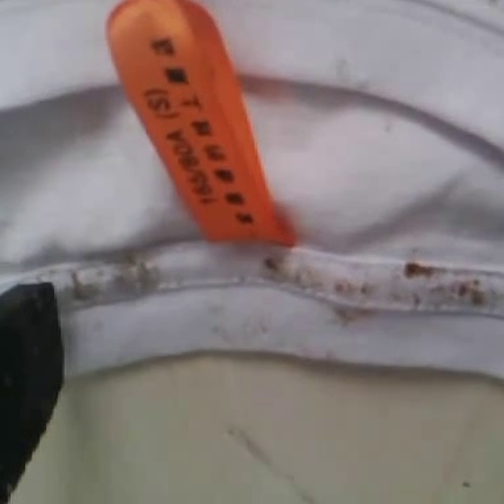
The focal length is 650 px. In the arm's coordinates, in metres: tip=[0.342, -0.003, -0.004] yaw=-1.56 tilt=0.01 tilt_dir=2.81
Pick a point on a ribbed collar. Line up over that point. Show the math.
Ribbed collar: at (343, 300)
Where the gripper would land: (321, 300)
Error right in the image ≈ 0.004 m
Error up in the image ≈ 0.000 m
Image right, in the arm's axes = (cos(yaw), sin(yaw)) = (cos(-1.56), sin(-1.56)) = (0.011, -1.000)
Image up, in the arm's axes = (-sin(yaw), cos(yaw)) = (1.000, 0.011)
Move = error right * image right + error up * image up = 0.004 * (0.011, -1.000) + 0.000 * (1.000, 0.011) = (0.000, -0.004) m
New position = tip + move = (0.342, -0.003) + (0.000, -0.004) = (0.342, -0.007) m
Length of the move = sqrt(0.000^2 + (-0.004)^2) = 0.004 m
Lined up already (within 0.02 m)? 0.004 < 0.02, so yes
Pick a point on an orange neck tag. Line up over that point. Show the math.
Orange neck tag: at (195, 122)
Where the gripper would land: (321, 300)
Error right in the image ≈ -0.022 m
Error up in the image ≈ 0.039 m
Image right, in the arm's axes = (cos(yaw), sin(yaw)) = (cos(-1.56), sin(-1.56)) = (0.011, -1.000)
Image up, in the arm's axes = (-sin(yaw), cos(yaw)) = (1.000, 0.011)
Move = error right * image right + error up * image up = -0.022 * (0.011, -1.000) + 0.039 * (1.000, 0.011) = (0.039, 0.022) m
New position = tip + move = (0.342, -0.003) + (0.039, 0.022) = (0.381, 0.019) m
Length of the move = sqrt(0.039^2 + 0.022^2) = 0.045 m
Lined up already (within 0.02 m)? 0.045 >= 0.02, so no
